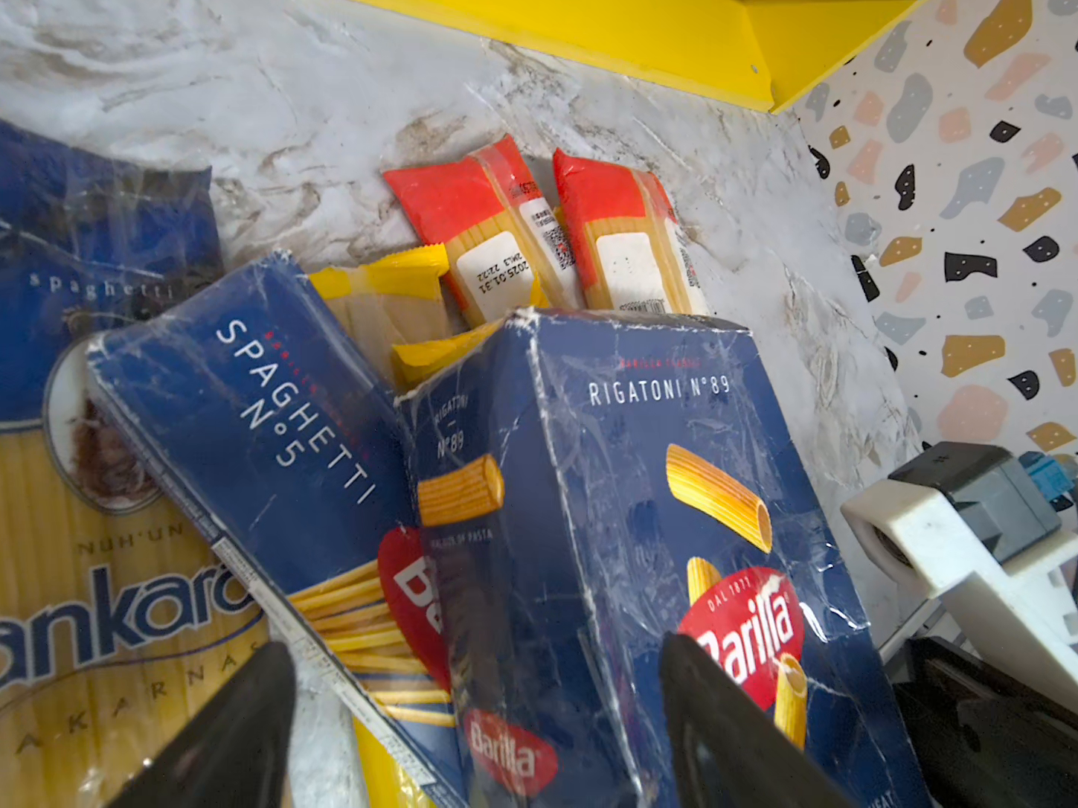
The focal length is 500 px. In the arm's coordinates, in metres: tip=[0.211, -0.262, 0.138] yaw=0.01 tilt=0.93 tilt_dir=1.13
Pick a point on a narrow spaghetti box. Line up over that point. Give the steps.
Narrow spaghetti box: pixel (245, 400)
Where the gripper would land: (361, 641)
Gap right in the image ≈ -0.040 m
Gap up in the image ≈ 0.064 m
Image right, in the arm's axes = (cos(yaw), sin(yaw)) = (cos(0.01), sin(0.01)) = (1.000, 0.010)
Image up, in the arm's axes = (-sin(yaw), cos(yaw)) = (-0.010, 1.000)
Move = gap right * image right + gap up * image up = -0.040 * (1.000, 0.010) + 0.064 * (-0.010, 1.000) = (-0.041, 0.064) m
Target = tip + move = (0.211, -0.262) + (-0.041, 0.064) = (0.170, -0.198) m
Length of the move = sqrt((-0.041)^2 + 0.064^2) = 0.076 m
Lined up already (within 0.02 m)? 0.076 >= 0.02, so no
